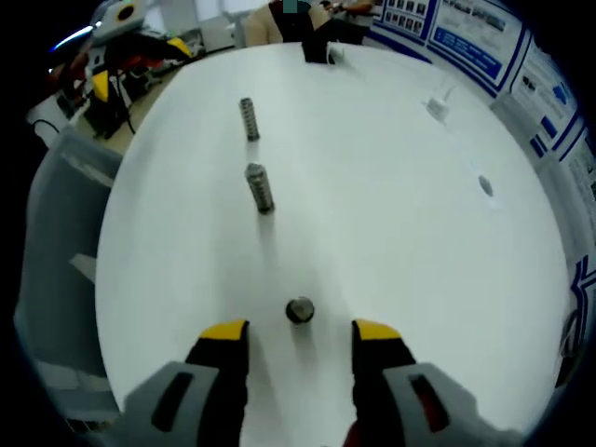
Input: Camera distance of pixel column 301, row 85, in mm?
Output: 279 mm
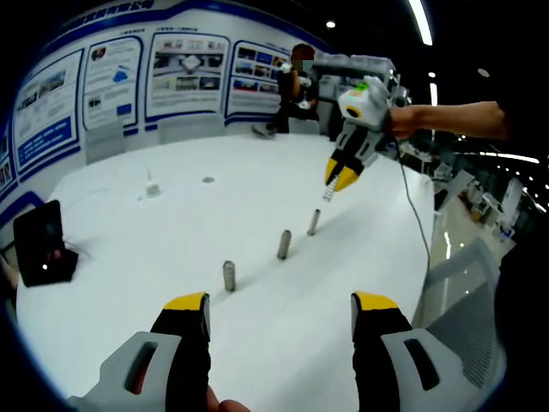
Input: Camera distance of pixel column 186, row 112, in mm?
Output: 1671 mm
